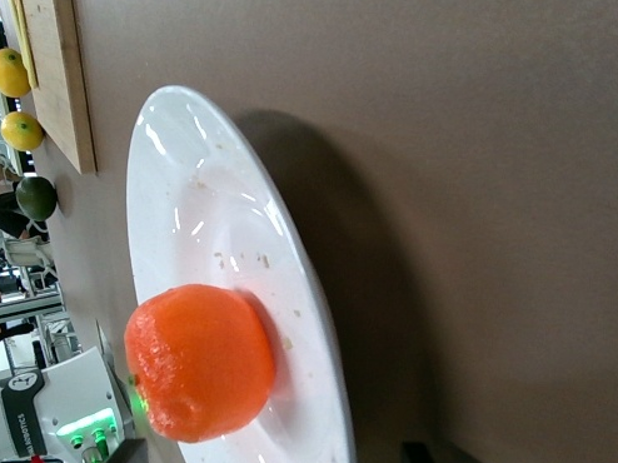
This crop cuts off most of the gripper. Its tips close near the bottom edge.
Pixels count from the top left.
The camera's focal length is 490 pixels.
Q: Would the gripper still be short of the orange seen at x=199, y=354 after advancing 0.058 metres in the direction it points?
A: no
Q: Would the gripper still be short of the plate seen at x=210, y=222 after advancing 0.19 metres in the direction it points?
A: no
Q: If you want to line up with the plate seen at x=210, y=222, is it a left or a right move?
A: left
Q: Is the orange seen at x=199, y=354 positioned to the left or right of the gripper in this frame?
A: left
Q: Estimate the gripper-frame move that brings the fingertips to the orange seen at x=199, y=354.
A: 0.033 metres to the left, then 0.027 metres up, then 0.032 metres forward
